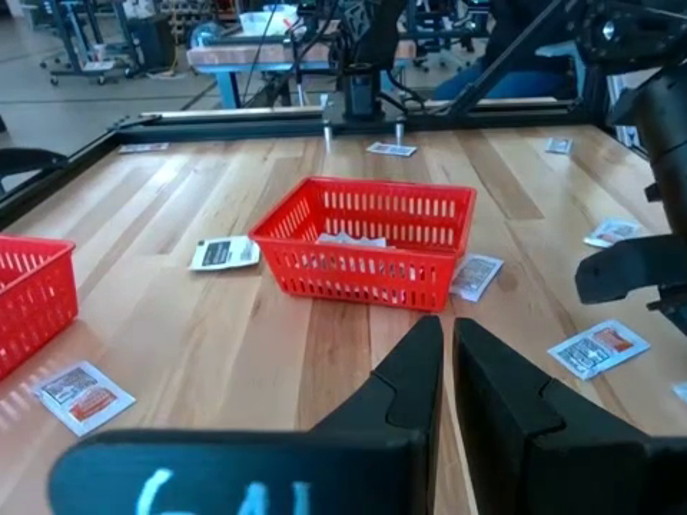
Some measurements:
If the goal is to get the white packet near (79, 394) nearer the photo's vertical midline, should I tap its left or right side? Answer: left
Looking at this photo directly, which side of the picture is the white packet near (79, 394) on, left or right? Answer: left
